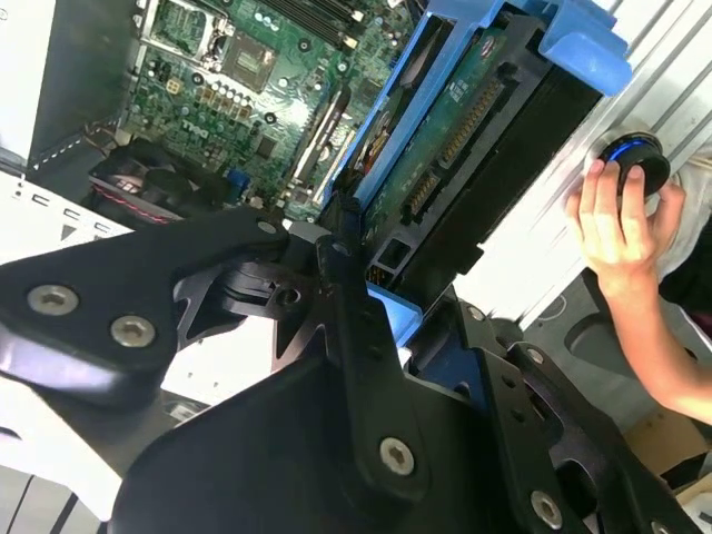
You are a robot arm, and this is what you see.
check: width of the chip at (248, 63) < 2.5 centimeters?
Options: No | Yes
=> No
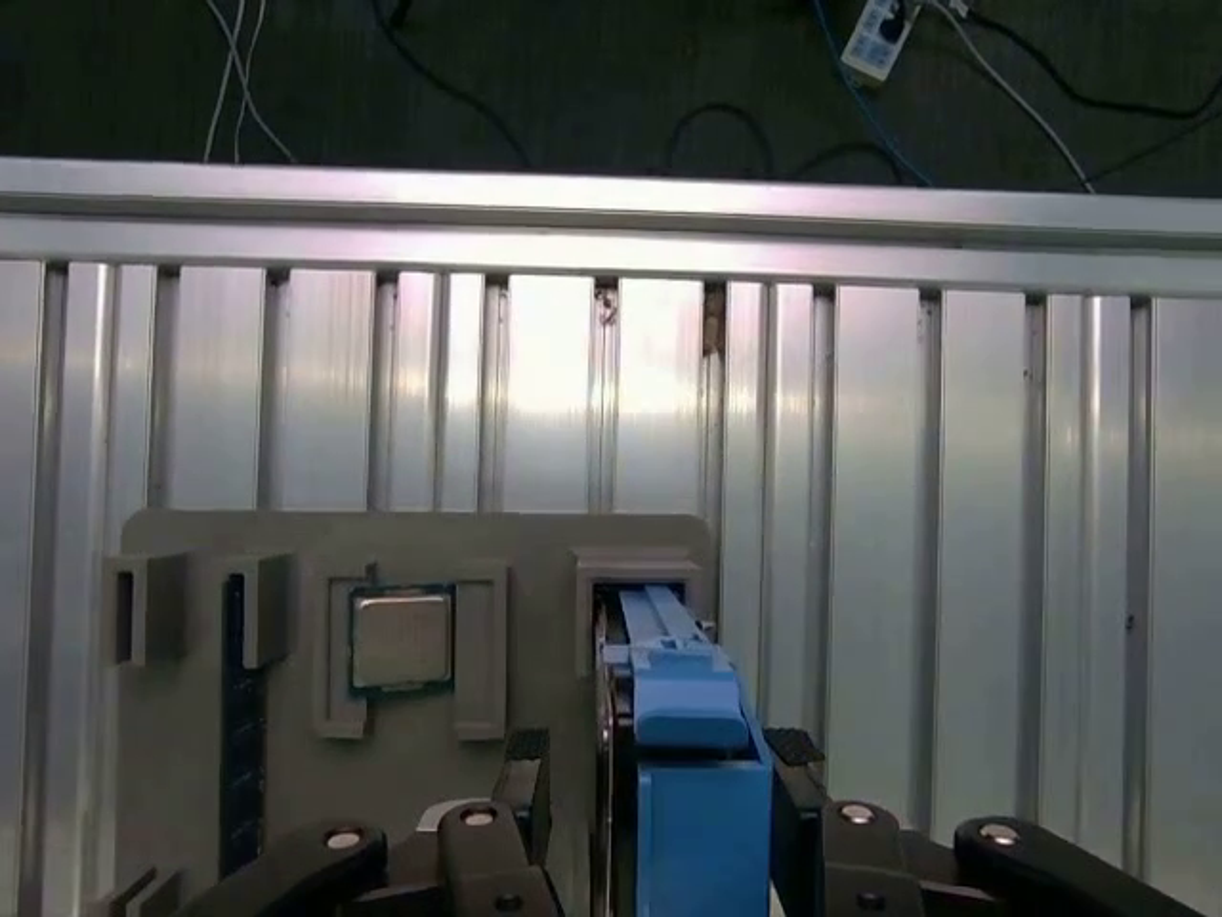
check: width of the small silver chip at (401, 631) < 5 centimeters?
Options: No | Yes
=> Yes
